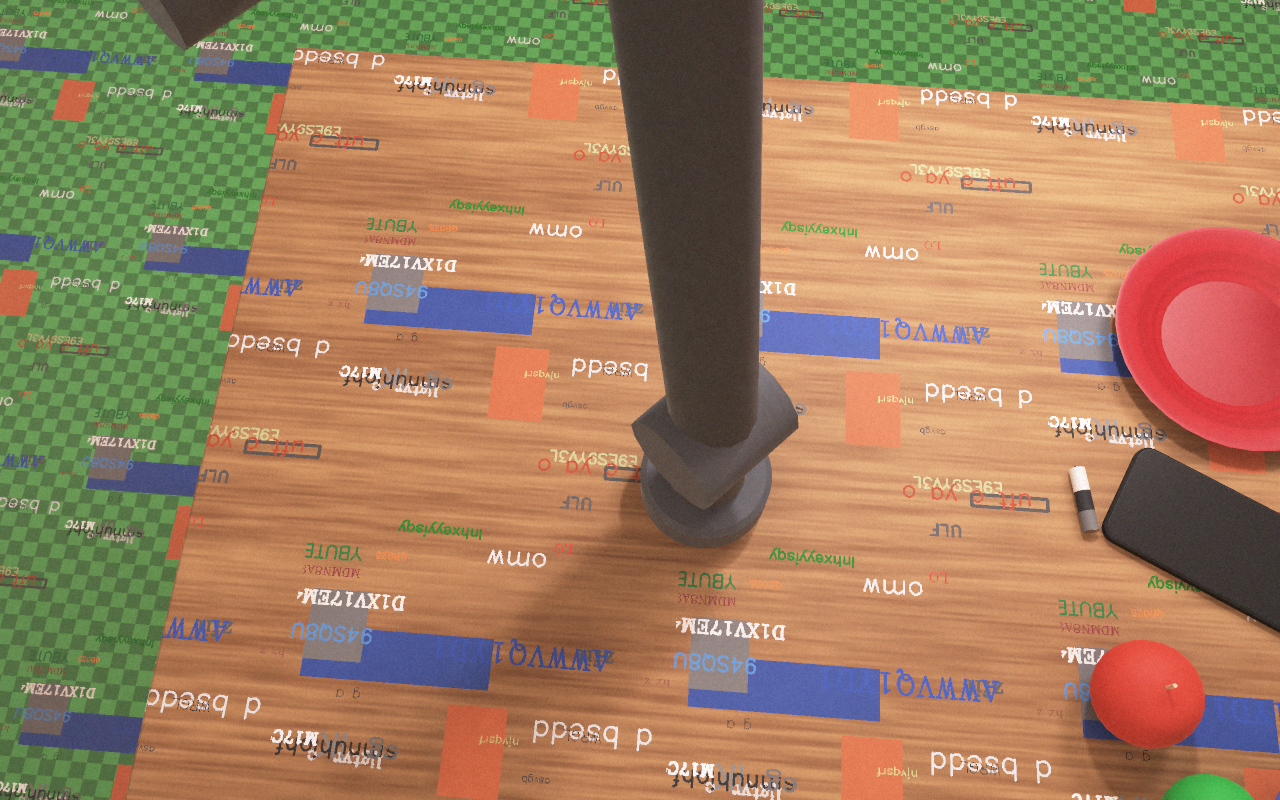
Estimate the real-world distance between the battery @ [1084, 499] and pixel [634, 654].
12.4 inches

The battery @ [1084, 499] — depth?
29.5 inches

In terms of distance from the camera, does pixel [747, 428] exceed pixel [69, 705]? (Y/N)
N

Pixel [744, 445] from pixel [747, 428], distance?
0.6 inches

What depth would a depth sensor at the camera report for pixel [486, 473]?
30.2 inches

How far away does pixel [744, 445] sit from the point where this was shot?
24.5 inches

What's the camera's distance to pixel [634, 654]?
28.5 inches

